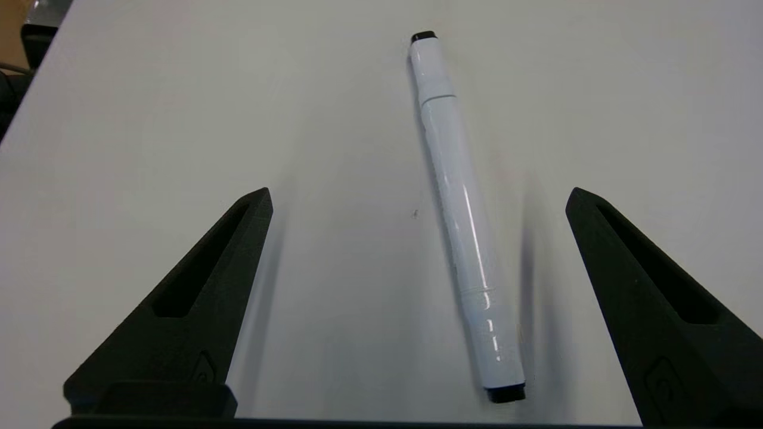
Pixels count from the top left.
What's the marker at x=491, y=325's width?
0.6 in.
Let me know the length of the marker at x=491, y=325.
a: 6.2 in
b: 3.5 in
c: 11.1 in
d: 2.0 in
a
